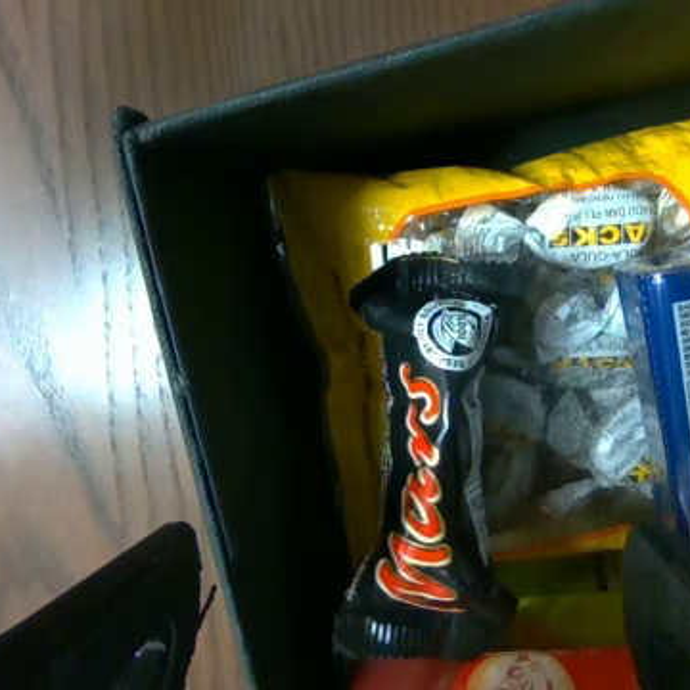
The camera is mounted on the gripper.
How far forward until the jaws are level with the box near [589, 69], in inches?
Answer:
2.2 inches
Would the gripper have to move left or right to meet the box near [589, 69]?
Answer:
right
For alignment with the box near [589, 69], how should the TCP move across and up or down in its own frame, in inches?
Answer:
right by 1.4 inches, up by 2.7 inches
